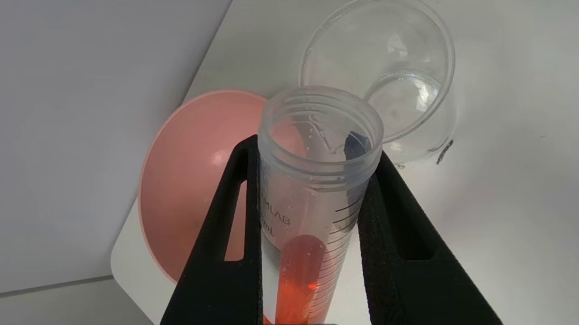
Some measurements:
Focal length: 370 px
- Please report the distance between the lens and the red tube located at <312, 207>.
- approx. 103 mm
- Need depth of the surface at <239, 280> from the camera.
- approx. 74 mm
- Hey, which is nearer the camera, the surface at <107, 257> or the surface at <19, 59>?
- the surface at <19, 59>
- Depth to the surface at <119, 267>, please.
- approx. 398 mm
